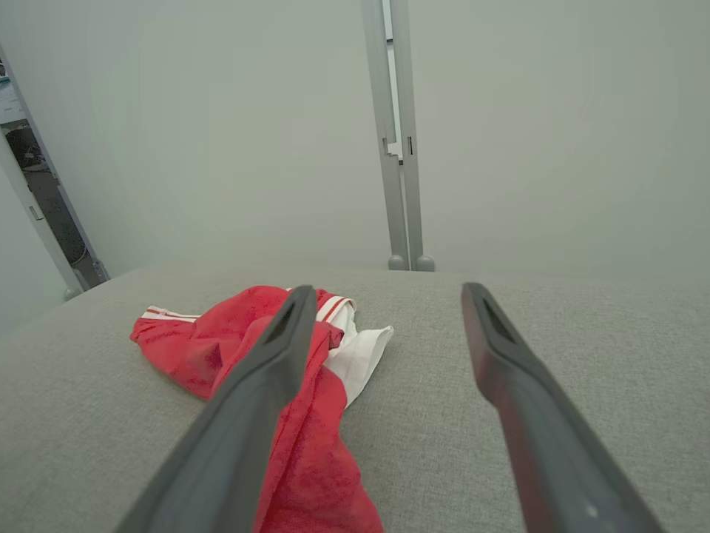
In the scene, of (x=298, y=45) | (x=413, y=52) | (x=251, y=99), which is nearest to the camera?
(x=413, y=52)

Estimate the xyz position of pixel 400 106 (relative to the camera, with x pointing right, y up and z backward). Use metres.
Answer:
(0.089, 0.314, -0.707)

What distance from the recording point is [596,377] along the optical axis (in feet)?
0.908

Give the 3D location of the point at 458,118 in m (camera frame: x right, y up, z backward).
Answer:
(0.197, 0.281, -0.679)

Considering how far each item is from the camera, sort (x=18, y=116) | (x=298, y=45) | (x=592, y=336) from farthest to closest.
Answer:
(x=18, y=116) → (x=298, y=45) → (x=592, y=336)

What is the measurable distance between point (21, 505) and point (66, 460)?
0.127 feet

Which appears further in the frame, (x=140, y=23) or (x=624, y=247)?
(x=140, y=23)

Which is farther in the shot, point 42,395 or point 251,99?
point 251,99

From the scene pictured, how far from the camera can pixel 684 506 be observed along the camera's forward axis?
18.8 cm

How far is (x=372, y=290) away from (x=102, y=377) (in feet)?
0.995

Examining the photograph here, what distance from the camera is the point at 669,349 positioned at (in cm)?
29.3

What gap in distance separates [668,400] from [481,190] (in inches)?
21.20

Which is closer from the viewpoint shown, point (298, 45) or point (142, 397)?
point (142, 397)

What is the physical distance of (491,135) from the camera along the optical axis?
0.670 metres

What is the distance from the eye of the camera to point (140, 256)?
1.144 m

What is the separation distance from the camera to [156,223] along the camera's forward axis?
1.058 meters

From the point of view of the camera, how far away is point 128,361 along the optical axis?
15.50 inches

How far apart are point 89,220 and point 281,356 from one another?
133.7cm

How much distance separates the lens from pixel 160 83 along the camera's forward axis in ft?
2.803

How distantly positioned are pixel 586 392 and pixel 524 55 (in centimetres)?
57.5

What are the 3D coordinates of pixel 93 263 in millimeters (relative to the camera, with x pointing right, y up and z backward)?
(-870, 8, -1235)

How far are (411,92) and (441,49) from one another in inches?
3.42

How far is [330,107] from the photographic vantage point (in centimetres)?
75.4
